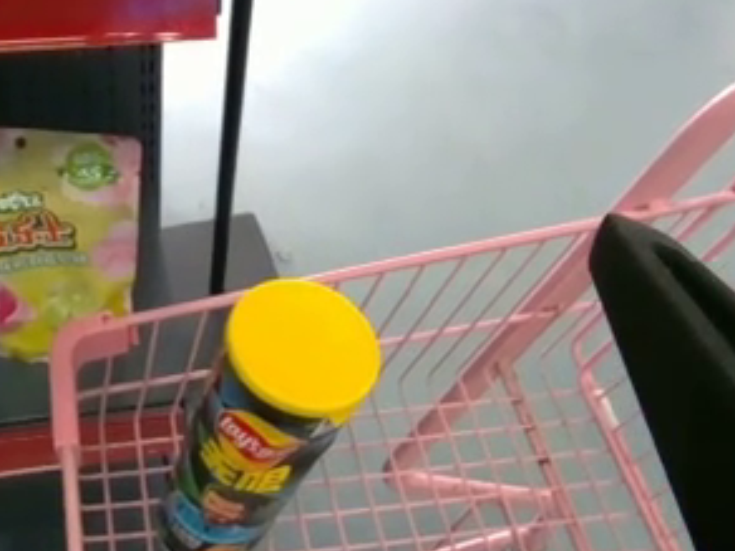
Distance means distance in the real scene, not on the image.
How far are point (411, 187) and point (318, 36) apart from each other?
0.43 meters

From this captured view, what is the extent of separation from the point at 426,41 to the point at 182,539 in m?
1.54

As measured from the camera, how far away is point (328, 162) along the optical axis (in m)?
1.60

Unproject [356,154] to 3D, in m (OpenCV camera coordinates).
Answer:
(-0.029, -0.231, 1.619)

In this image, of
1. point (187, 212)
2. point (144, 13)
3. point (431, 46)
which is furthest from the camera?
point (431, 46)

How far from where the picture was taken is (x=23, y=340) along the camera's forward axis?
62.2 cm

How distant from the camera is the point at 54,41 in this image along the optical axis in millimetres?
310

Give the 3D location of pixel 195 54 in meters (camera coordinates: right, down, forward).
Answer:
(-0.363, -0.463, 1.689)

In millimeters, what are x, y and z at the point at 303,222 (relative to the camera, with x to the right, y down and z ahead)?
(-122, -94, 1504)

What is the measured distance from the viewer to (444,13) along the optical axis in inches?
74.75

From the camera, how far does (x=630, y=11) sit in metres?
2.03

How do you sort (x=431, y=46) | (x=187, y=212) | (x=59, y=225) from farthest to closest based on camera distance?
(x=431, y=46)
(x=187, y=212)
(x=59, y=225)

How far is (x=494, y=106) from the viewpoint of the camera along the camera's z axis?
176.6 centimetres

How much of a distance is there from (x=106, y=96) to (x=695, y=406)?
1.988 feet

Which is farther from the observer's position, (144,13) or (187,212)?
(187,212)

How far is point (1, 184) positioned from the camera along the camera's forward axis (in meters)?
0.54

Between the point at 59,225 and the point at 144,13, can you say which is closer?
the point at 144,13

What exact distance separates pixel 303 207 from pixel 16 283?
3.136ft

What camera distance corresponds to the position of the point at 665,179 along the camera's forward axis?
55.2 centimetres

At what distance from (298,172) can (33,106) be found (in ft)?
3.09

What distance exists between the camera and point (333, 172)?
1.58 metres

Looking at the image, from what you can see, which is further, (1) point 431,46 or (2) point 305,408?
(1) point 431,46

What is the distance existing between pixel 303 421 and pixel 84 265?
0.31 metres
